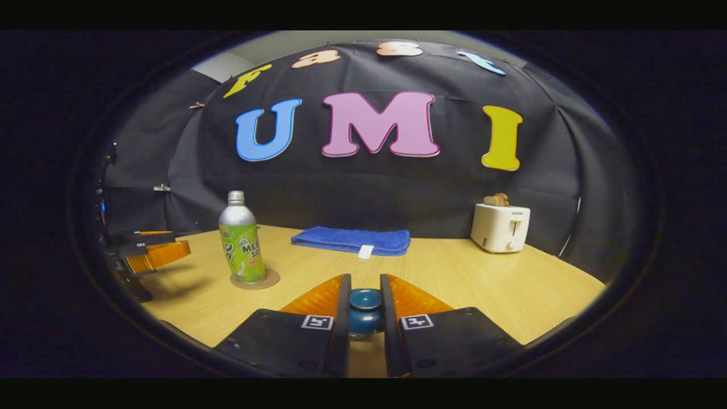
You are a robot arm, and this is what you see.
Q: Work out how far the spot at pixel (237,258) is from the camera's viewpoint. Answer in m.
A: 0.196 metres
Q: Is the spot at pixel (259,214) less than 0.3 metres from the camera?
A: no
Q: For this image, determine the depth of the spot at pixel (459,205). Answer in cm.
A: 50.8 centimetres
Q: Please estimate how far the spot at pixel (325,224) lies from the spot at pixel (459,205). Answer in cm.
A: 46.9 centimetres
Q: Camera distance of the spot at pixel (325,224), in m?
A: 0.605 metres
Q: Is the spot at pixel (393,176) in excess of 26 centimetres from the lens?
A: yes
